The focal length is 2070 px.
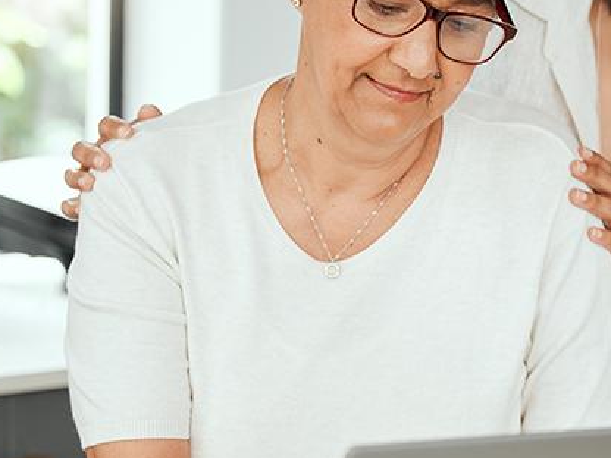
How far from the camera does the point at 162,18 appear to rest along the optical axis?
3.88 meters

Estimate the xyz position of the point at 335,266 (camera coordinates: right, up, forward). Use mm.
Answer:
(25, -31, 1726)

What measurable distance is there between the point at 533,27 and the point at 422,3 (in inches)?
25.3

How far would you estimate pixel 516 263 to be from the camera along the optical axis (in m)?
1.76

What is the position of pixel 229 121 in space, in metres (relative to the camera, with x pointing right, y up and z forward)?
(-0.06, 0.09, 1.76)

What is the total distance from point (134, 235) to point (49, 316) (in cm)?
148

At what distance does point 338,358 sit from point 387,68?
26 centimetres

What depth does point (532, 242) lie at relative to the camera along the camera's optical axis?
177 cm

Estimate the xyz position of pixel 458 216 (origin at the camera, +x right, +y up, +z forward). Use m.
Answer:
(0.13, 0.01, 1.76)

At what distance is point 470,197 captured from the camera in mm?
1769

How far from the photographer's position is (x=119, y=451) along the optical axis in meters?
1.66

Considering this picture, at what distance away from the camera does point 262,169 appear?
1.75 meters

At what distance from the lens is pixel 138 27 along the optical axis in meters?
3.92

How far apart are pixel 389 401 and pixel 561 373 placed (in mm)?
152

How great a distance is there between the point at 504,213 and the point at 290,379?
0.77ft

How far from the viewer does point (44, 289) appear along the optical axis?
11.1 ft

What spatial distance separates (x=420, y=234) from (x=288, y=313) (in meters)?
0.13

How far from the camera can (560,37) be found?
2.19 m
